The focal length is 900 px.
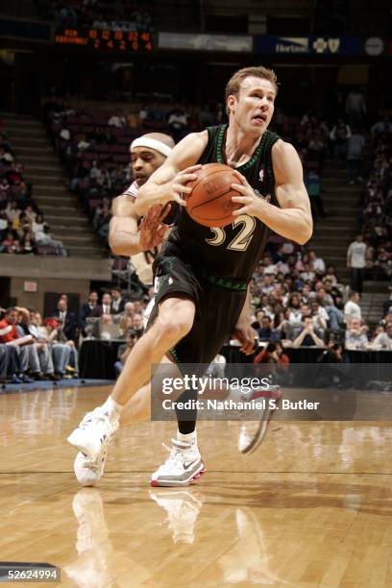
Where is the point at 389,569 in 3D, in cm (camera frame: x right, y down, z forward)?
(60, 85, 278)

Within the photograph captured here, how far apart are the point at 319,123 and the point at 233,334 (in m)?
21.8

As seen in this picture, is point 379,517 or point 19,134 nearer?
point 379,517

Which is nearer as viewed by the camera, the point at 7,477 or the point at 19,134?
the point at 7,477

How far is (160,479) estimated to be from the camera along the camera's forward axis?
14.6 feet

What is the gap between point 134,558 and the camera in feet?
9.25

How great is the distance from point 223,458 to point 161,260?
1.71 meters

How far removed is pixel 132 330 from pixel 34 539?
461 inches

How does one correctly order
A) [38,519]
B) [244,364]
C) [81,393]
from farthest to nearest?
1. [244,364]
2. [81,393]
3. [38,519]

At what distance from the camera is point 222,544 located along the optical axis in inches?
121

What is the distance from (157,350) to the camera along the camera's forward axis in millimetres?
4148

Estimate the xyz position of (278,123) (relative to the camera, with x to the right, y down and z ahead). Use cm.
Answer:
(231, -480, 2520)

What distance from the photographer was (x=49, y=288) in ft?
63.3

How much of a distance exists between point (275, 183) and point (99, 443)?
1548mm

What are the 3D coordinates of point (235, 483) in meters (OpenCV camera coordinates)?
(0.20, 0.97, 4.56)

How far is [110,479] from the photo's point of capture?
4.53 metres

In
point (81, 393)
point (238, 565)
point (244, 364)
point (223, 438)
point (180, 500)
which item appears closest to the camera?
point (238, 565)

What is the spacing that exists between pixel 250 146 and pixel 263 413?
1.46 m

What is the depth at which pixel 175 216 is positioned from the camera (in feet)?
16.3

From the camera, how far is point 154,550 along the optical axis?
116 inches

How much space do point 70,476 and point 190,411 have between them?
2.30ft

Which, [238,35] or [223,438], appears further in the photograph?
[238,35]

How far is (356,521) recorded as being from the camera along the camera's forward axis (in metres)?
3.58
